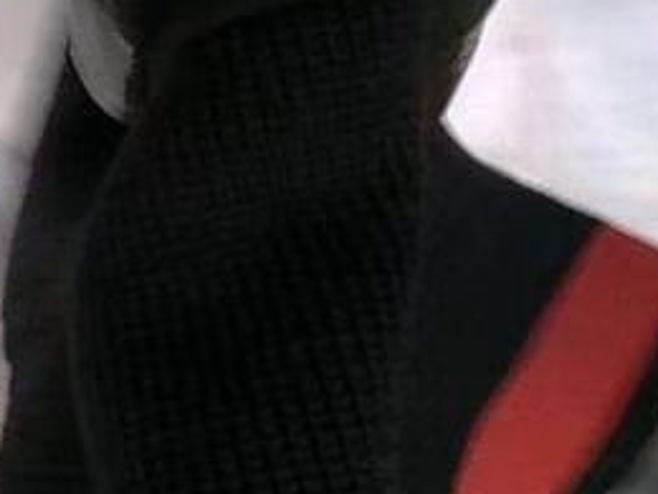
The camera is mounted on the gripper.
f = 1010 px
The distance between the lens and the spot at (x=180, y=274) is 6.0 cm.
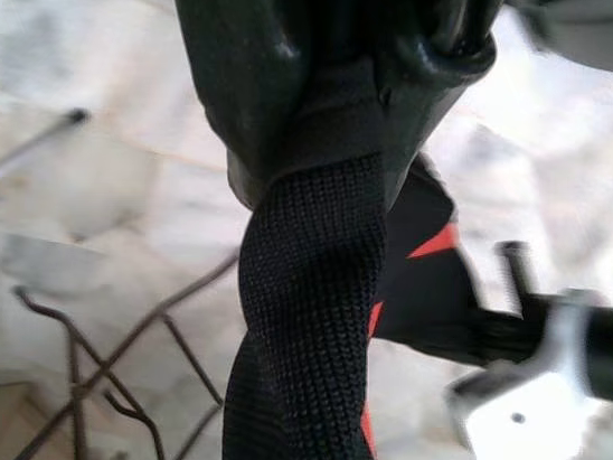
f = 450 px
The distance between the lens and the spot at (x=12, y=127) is 87.0 cm.
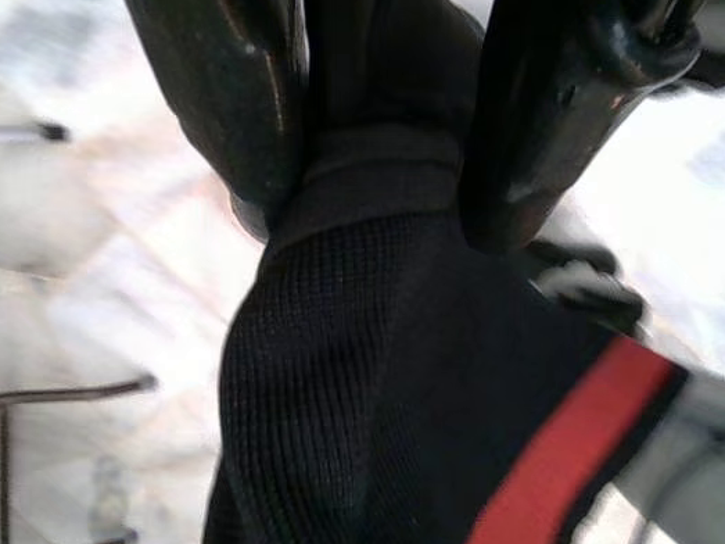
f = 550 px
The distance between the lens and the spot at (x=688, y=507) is 27.0 cm.
